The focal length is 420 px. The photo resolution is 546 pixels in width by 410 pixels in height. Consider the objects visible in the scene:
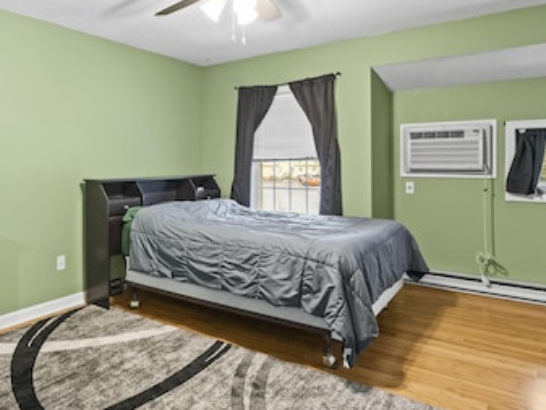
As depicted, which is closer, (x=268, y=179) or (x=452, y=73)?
(x=452, y=73)

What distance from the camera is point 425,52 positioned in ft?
12.9

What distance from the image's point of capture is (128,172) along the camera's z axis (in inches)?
165

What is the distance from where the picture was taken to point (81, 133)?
3.65 meters

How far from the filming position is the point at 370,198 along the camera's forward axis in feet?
14.3

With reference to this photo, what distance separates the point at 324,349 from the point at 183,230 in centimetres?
136

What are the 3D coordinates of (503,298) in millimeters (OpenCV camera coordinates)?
(2083, 848, 4413)

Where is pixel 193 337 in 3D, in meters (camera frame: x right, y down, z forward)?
(-0.61, 0.97, 3.09)

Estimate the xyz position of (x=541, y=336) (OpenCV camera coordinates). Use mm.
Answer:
(1929, 944, 3563)

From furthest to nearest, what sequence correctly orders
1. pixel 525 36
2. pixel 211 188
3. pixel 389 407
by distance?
pixel 211 188 → pixel 525 36 → pixel 389 407

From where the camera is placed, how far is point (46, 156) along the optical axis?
334 cm

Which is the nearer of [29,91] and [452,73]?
[29,91]

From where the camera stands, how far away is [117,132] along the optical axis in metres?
4.02

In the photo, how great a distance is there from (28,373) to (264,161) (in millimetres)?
3317

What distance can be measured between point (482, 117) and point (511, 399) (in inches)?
109

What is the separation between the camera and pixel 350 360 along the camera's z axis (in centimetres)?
268

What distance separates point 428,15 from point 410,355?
2.69 meters

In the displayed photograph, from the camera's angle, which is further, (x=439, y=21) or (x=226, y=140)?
(x=226, y=140)

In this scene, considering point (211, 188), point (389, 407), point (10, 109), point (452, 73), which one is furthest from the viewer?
point (211, 188)

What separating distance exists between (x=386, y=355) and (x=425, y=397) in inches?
19.5

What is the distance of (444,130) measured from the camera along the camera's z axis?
4.59m

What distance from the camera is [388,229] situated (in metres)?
3.57

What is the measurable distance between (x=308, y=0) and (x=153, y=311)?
2876 millimetres
